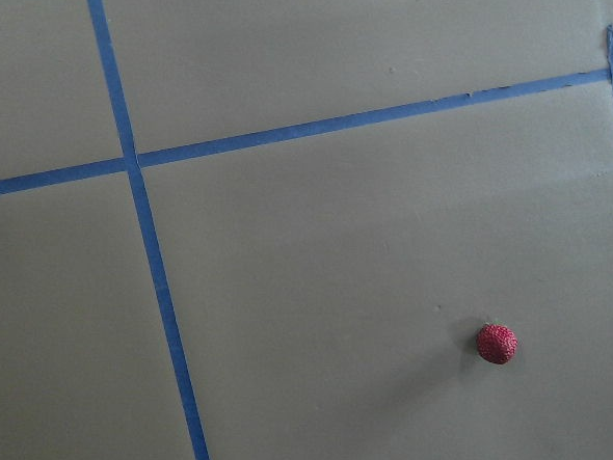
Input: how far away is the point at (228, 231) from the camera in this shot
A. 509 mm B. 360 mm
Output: B
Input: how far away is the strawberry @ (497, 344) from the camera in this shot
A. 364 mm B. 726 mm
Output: A
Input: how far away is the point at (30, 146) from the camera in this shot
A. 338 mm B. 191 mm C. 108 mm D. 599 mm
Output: A
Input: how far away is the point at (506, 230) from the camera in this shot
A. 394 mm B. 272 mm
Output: A
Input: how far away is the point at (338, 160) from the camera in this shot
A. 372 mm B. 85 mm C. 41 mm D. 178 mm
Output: A
